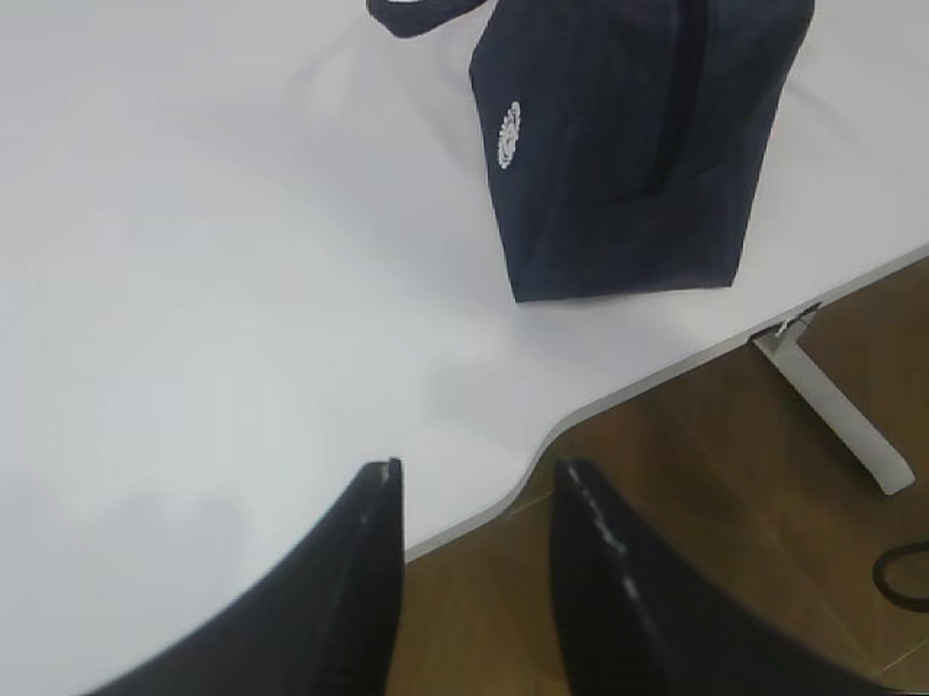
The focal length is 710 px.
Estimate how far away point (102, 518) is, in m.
0.350
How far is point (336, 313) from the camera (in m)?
0.414
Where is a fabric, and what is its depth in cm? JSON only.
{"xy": [627, 109], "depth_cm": 29.7}
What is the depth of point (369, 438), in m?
0.368
